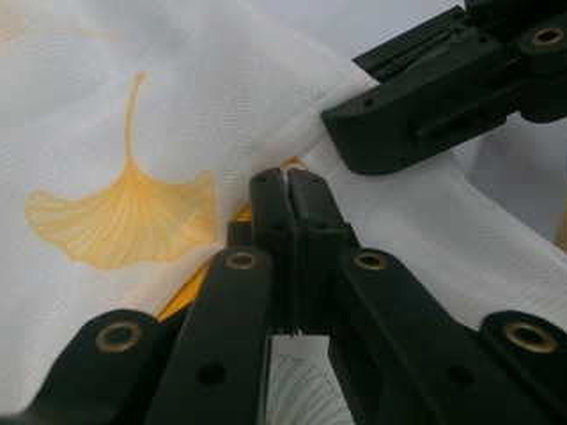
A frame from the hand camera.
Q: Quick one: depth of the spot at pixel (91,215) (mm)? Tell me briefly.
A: That's 105 millimeters.
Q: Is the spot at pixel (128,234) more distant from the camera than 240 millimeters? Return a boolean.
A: false
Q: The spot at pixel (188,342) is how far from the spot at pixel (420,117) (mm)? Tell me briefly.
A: About 84 millimeters apart.
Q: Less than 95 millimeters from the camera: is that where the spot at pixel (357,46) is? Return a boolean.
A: false
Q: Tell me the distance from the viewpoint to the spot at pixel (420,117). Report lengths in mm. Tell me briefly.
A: I'd estimate 104 millimeters.
